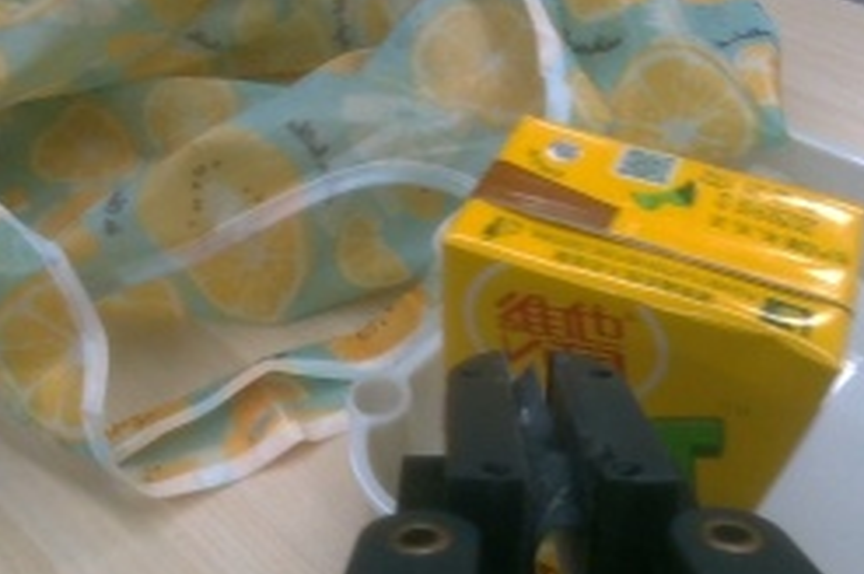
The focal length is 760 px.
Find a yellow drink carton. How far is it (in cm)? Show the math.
Position in the image: (655, 264)
Edges: (445, 265), (838, 367)
Size in pixels = sqrt((838 - 445)^2 + (367 - 265)^2) = 406 px
Actual size: about 6.5 cm
Depth = focal length * actual size / size in pixels = 760 * 6.5 / 406 = 12.2 cm
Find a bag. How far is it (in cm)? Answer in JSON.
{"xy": [96, 215], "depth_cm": 21.6}
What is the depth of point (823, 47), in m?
0.400
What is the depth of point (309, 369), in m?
0.240
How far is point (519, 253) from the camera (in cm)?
12.7
